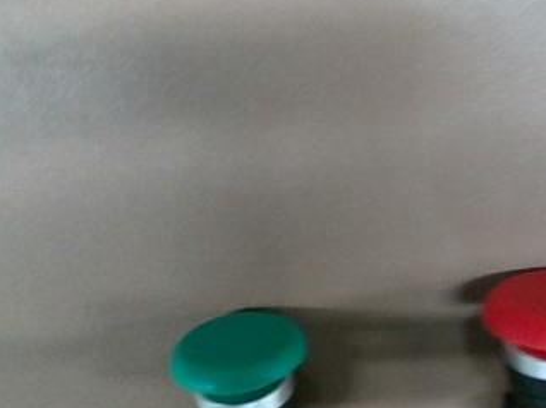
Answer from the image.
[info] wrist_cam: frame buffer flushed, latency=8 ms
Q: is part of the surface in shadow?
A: yes, it is
Q: How far is the green-capped button at (241,355) from me, looking through this camera, in inches?
A: 7.4 inches
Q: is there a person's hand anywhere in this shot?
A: no, there isn't
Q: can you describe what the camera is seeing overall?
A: it's a close view of a mostly bare greyish-beige surface. a green mushroom-shaped button sits near the bottom middle, and a similar red one is partly cut off at the right edge. soft shadows fall across the surface around them.
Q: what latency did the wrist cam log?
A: 8 ms
